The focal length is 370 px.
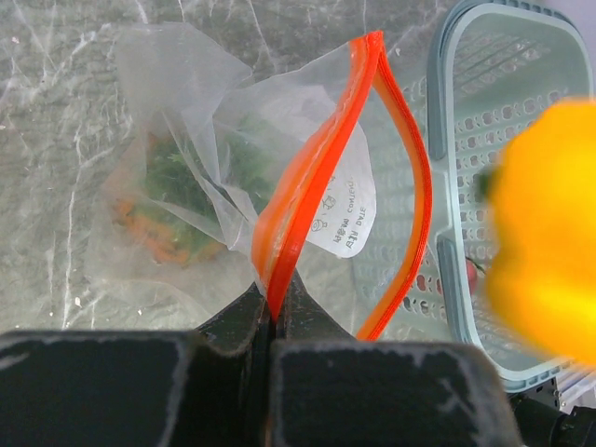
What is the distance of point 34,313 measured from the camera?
282 mm

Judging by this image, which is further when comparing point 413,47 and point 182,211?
point 413,47

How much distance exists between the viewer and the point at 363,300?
16.48 inches

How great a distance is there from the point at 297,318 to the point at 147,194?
0.882 feet

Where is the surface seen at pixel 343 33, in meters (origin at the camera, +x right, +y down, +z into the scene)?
(0.053, -0.222, 0.417)

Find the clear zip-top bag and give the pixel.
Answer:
[308, 200]

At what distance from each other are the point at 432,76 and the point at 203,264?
0.814ft

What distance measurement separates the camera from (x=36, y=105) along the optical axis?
0.28 metres

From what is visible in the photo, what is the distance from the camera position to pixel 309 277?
0.39 m

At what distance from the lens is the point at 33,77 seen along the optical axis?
0.935 feet

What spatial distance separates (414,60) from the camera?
18.31 inches

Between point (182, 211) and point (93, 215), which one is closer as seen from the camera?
point (93, 215)

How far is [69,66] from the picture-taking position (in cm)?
29.6

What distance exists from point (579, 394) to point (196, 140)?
0.73 m

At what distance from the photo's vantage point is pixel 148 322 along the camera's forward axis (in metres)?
0.32

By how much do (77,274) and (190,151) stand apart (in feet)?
0.46

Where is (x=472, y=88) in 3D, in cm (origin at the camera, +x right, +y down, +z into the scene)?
(19.8, -15.5, 40.6)

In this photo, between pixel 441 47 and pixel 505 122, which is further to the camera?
pixel 505 122
